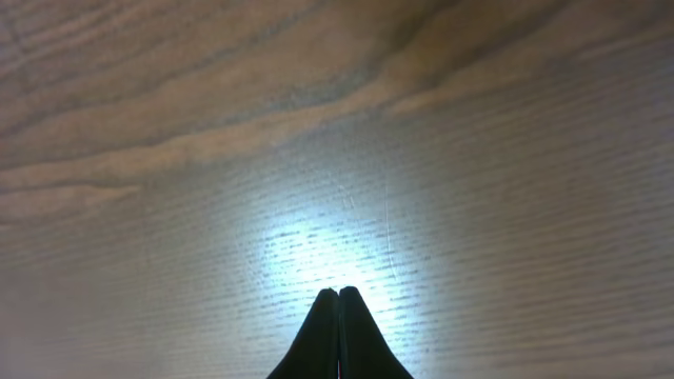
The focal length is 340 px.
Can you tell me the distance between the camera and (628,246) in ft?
0.502

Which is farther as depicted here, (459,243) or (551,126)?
(459,243)

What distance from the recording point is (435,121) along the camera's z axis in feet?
0.491

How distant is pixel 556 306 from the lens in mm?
169

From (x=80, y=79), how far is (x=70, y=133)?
31 millimetres

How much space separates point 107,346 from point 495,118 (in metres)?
0.282

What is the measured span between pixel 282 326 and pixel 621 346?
0.585 ft

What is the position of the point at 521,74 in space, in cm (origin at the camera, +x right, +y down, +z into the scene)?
(7.6, -4.6, 13.8)

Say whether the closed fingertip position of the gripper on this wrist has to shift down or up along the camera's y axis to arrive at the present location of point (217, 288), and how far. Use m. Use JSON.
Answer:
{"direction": "down", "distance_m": 0.025}

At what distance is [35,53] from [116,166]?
2.60 inches

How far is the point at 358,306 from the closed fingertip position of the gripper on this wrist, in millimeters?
18

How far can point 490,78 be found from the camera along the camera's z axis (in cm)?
14.0

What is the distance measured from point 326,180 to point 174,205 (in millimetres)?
88

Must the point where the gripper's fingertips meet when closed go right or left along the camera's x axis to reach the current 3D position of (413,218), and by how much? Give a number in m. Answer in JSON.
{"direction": "right", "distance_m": 0.039}

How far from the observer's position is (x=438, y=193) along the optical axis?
6.30 inches

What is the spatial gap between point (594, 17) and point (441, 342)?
16.6 cm

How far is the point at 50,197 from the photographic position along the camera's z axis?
0.657ft

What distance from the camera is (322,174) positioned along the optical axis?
0.547 feet

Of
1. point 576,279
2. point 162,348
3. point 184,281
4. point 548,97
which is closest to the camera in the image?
point 548,97

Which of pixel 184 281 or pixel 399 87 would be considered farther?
pixel 184 281

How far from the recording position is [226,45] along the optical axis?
0.154 meters

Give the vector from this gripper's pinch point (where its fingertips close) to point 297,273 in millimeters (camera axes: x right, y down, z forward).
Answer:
(-20, 12, 94)

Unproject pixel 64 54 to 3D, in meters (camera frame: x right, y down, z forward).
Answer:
(-0.134, -0.066, 0.168)

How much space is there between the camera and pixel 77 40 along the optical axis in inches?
6.47

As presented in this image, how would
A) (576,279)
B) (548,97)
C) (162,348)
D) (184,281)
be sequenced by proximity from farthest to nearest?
(162,348)
(184,281)
(576,279)
(548,97)

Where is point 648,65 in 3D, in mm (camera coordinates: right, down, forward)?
(120, -47, 129)

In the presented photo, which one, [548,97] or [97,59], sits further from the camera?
[97,59]
